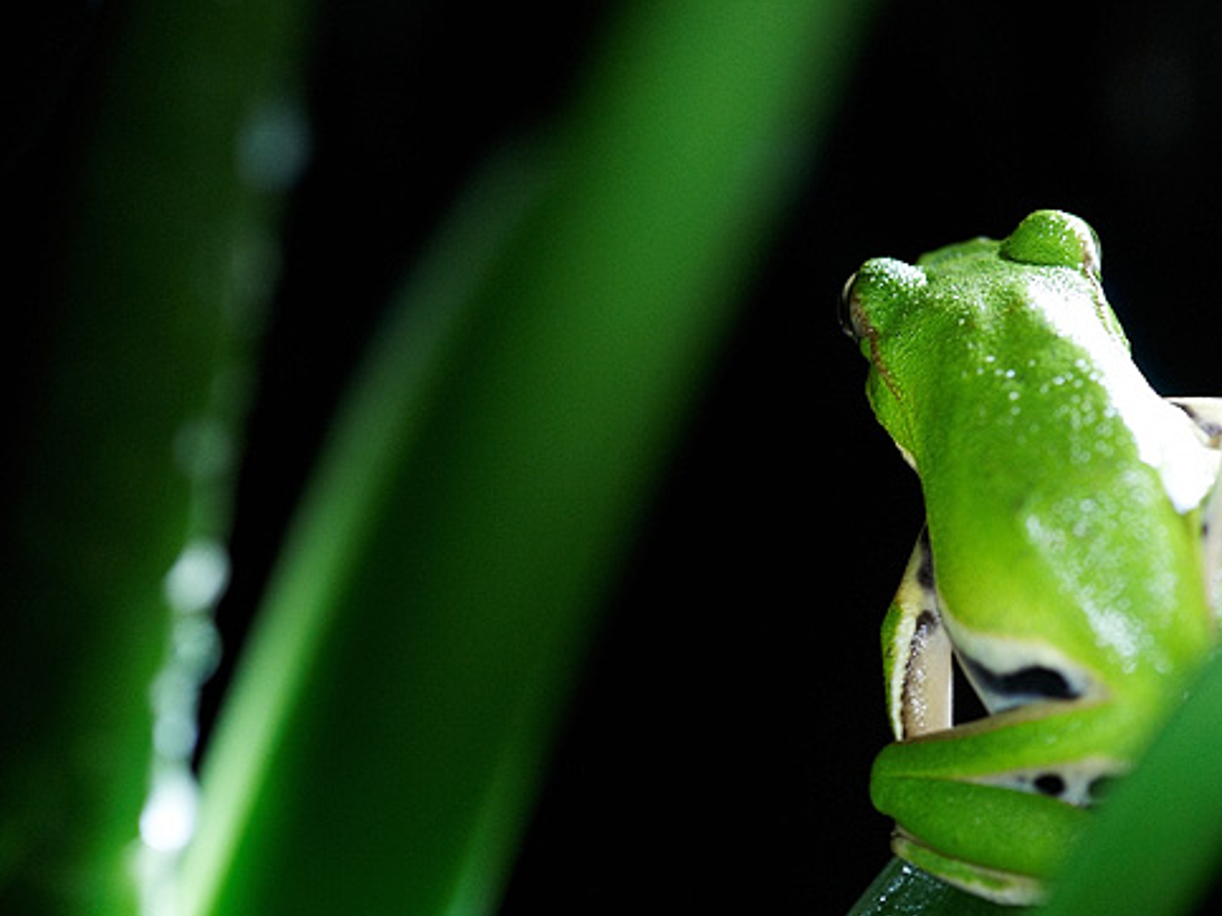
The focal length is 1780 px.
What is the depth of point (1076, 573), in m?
0.096
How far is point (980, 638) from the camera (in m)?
0.100
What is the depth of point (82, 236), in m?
0.089
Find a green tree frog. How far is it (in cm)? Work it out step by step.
Position in the image: (1051, 540)
Endpoints: (1025, 899), (1071, 216)
Apparent size = √((1071 − 1025)² + (899 − 216)²) = 685 px
Real size ≈ 3.8 cm
Distance from the camera = focal length × real size ÷ apparent size = 1780 × 3.8 ÷ 685 = 9.9 cm
